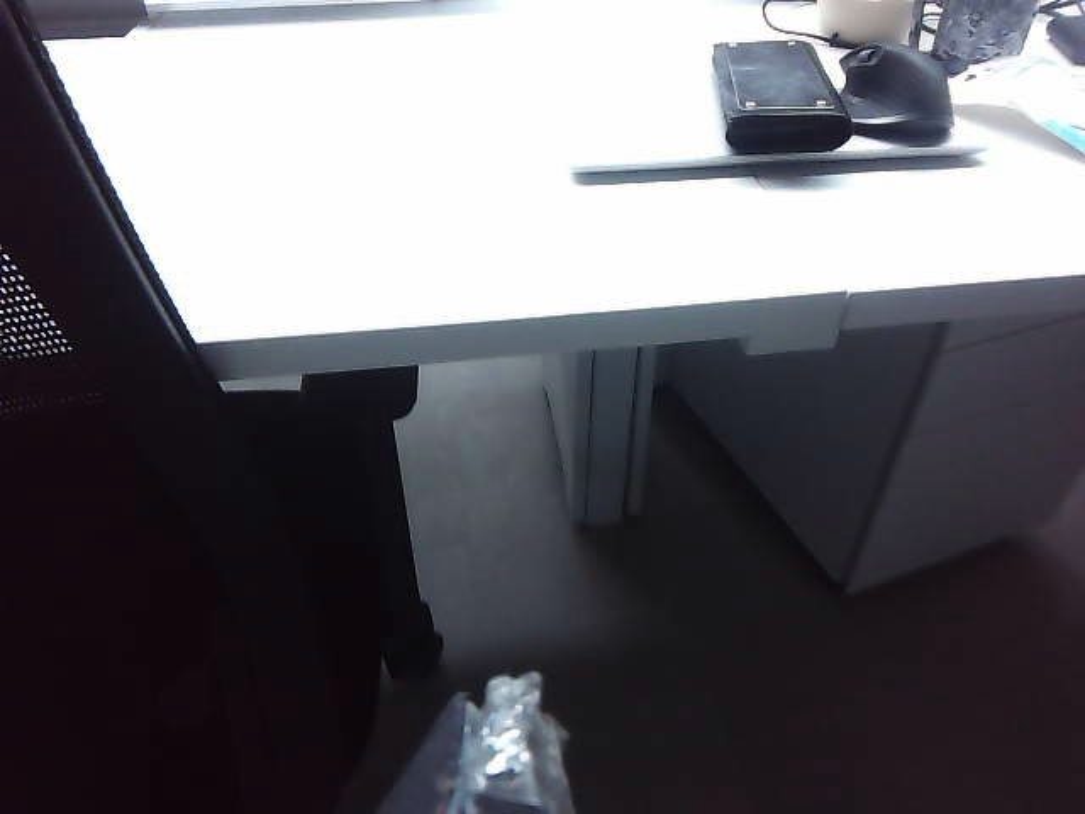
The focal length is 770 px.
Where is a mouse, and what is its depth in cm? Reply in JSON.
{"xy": [894, 94], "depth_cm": 57.0}
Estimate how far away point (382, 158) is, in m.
0.581
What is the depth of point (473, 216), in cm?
50.8
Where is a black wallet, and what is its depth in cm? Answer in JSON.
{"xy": [782, 105], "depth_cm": 54.3}
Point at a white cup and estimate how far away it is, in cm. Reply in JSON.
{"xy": [860, 24], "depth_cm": 80.2}
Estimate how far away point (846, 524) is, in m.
1.188
